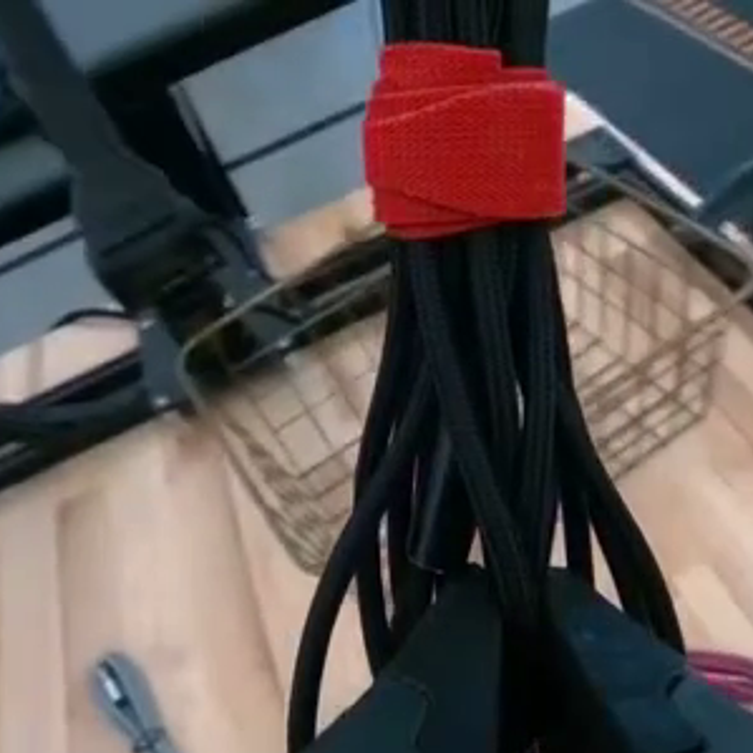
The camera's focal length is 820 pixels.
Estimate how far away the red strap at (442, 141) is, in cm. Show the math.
True size ≈ 2.3 cm
Edges: (363, 141), (562, 141)
Apparent size = 562 - 363 = 199 px
Distance = focal length * true size / apparent size = 820 * 2.3 / 199 = 9.5 cm
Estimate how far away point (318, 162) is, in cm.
252.1
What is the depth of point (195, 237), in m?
0.58
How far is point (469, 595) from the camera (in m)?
0.10
